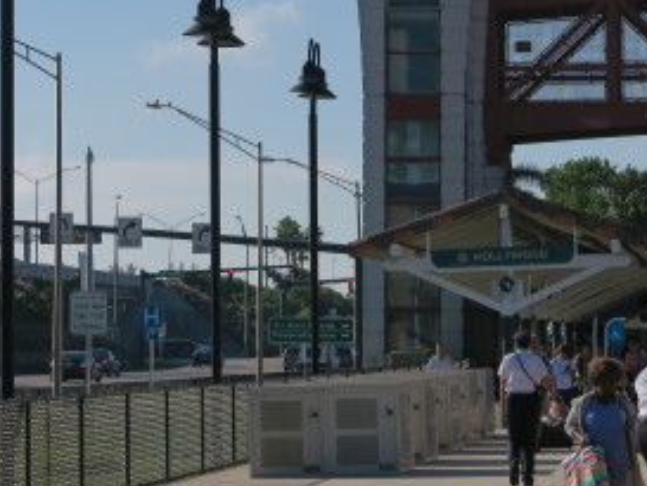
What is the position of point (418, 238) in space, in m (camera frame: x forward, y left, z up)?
(40.69, -1.77, 0.09)

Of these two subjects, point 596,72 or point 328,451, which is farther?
point 596,72

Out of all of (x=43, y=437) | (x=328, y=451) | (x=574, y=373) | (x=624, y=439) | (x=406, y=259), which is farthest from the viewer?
(x=406, y=259)

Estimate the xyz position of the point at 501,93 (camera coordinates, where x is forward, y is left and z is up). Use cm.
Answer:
(6853, -557, 468)

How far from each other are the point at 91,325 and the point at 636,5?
3423cm

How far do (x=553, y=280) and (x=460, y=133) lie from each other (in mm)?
24209

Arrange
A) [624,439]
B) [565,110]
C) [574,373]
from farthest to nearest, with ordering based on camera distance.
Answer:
1. [565,110]
2. [574,373]
3. [624,439]

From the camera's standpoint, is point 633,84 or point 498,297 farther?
point 633,84

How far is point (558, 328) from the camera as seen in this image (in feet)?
209

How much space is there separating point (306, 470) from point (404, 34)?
3970cm

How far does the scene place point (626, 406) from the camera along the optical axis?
16.3 m

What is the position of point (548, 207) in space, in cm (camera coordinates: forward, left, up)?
(3728, -384, 61)

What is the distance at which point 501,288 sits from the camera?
120 ft

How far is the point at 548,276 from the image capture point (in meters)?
41.8

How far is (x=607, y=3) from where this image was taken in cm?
6834

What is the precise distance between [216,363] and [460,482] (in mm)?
19874

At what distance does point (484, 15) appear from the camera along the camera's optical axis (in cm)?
6722

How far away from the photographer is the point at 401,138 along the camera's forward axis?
2593 inches

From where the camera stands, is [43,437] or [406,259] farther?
[406,259]

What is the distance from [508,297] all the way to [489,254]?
0.79 metres

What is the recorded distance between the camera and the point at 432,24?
215 feet

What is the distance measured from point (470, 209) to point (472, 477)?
1354 cm

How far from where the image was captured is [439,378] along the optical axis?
31.8m
